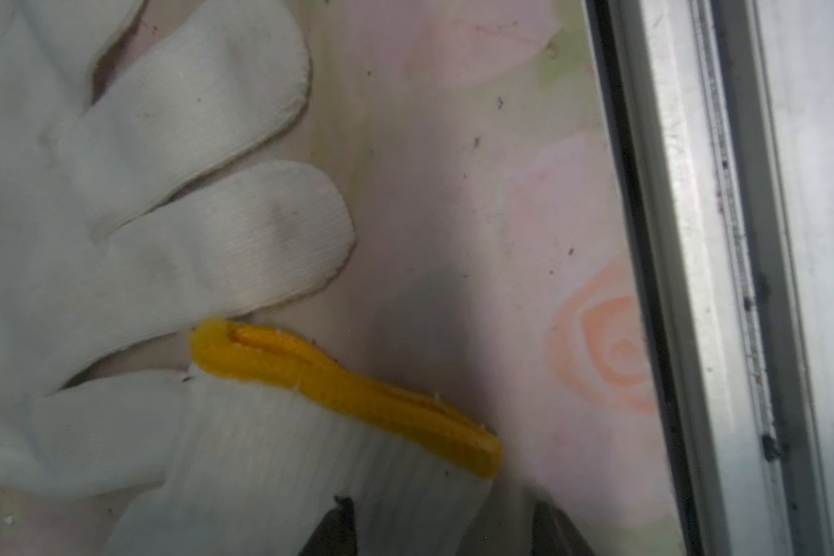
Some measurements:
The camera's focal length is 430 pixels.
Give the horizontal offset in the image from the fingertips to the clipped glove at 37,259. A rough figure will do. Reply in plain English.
The arm's lateral step to align the jaws with the clipped glove at 37,259 is 108 mm to the left.

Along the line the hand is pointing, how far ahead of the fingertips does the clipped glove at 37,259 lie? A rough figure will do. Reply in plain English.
The gripper's remaining advance to be level with the clipped glove at 37,259 is 42 mm.

